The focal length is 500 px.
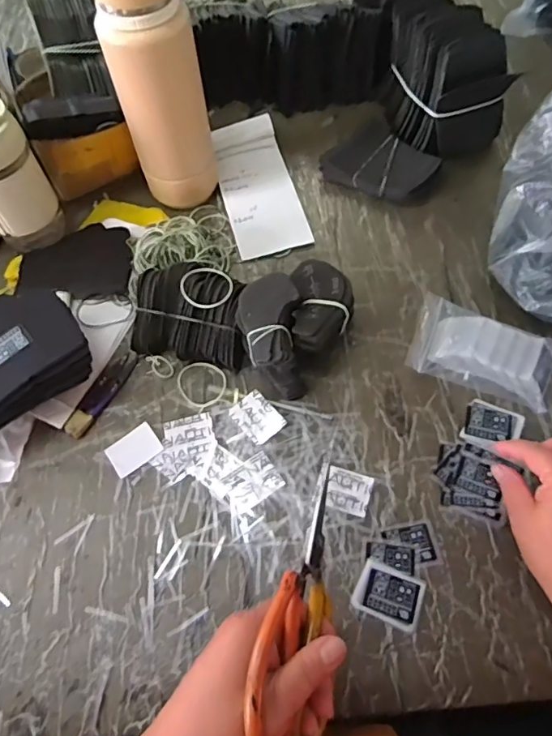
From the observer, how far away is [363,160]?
0.627 metres

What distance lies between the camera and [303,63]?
0.670 meters

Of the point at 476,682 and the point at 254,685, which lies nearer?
the point at 254,685

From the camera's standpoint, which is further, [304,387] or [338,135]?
[338,135]

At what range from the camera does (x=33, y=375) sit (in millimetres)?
441

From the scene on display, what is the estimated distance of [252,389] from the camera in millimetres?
502

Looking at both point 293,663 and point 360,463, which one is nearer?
point 293,663

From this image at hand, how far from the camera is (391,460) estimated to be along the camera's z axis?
1.505ft

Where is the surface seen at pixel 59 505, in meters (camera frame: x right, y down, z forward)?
(-0.200, 0.127, 0.454)

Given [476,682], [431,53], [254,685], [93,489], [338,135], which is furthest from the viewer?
[338,135]

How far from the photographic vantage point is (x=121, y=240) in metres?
0.589

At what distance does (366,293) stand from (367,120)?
293mm

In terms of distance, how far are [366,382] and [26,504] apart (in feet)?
1.132

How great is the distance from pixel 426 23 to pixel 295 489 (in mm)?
537

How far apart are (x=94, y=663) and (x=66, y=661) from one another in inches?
0.93

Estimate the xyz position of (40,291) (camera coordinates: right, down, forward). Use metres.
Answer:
(-0.242, -0.079, 0.511)

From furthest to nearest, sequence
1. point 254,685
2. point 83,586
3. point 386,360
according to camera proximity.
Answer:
point 386,360 > point 83,586 > point 254,685

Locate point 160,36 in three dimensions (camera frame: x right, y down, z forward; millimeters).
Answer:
(-109, -310, 470)

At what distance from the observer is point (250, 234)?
1.968 ft

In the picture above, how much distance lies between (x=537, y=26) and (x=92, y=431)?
85.2cm

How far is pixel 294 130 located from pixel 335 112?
0.067 metres

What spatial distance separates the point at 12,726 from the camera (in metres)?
0.369

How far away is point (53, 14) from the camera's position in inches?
22.14
